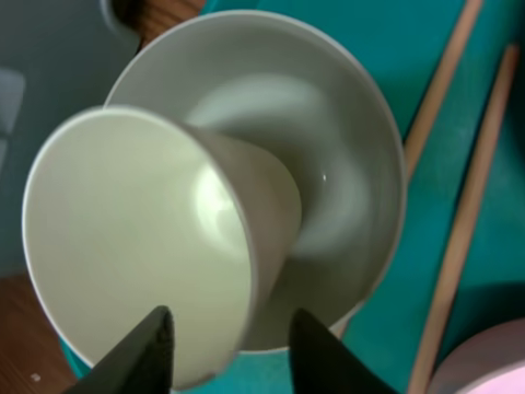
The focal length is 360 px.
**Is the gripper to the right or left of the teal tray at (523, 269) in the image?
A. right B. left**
B

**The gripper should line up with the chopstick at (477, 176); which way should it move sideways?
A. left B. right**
B

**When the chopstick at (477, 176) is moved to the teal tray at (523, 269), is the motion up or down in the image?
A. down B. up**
A

